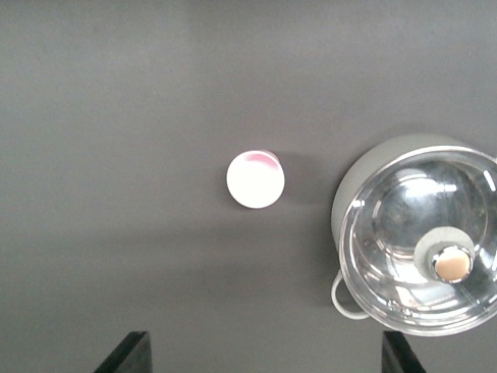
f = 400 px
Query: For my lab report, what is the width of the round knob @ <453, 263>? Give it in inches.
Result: It measures about 1.6in.
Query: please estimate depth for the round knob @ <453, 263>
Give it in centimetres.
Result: The camera is 42.5cm from the round knob @ <453, 263>.
